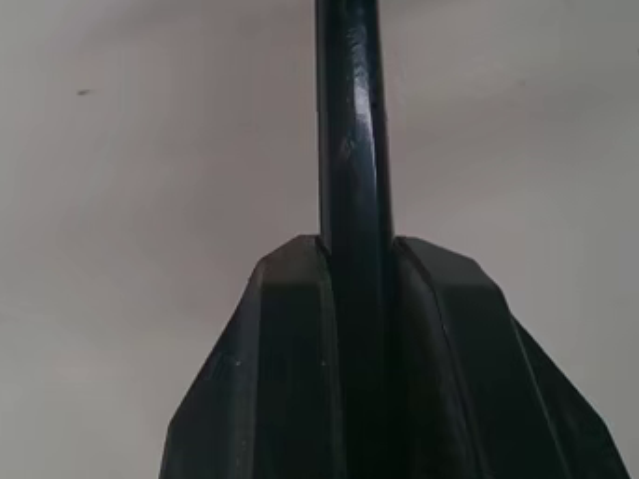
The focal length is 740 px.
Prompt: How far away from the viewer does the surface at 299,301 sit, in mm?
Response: 76 mm

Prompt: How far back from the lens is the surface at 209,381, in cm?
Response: 7.1 cm

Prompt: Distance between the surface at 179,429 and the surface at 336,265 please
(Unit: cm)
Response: 3.2 cm

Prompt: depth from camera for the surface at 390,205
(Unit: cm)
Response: 9.8 cm

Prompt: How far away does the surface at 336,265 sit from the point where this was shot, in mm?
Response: 92 mm

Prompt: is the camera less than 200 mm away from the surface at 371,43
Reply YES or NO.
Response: YES

